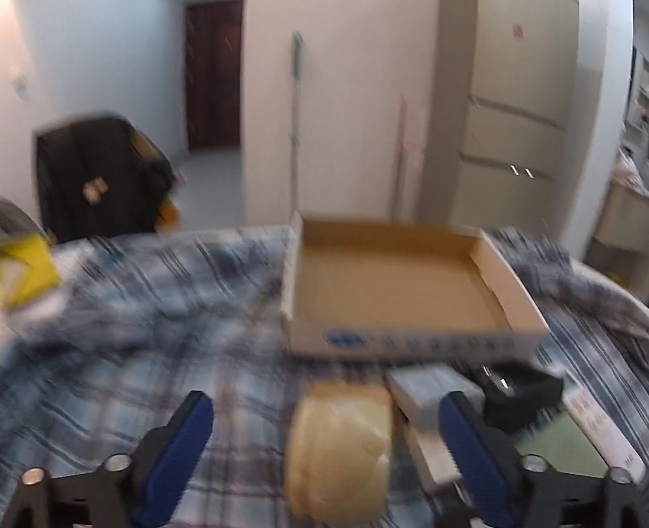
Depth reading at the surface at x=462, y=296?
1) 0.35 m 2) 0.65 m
1

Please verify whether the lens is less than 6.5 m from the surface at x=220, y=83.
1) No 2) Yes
2

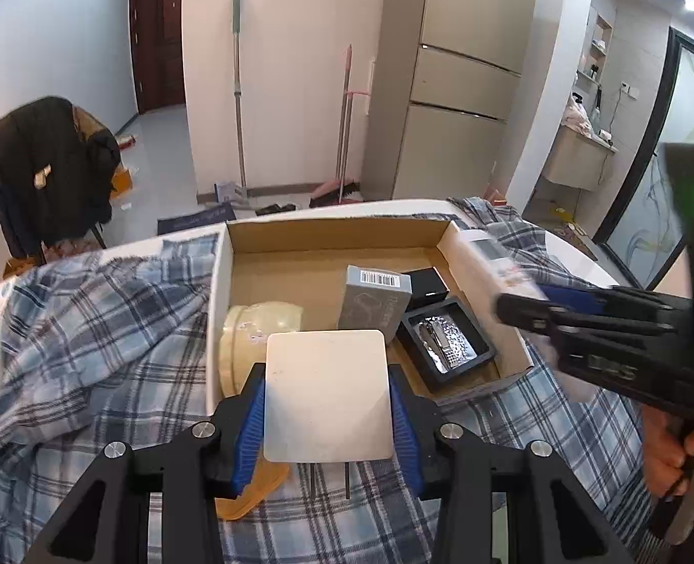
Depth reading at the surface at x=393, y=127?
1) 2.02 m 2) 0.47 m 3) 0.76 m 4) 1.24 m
4

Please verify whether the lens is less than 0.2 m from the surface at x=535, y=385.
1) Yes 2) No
2

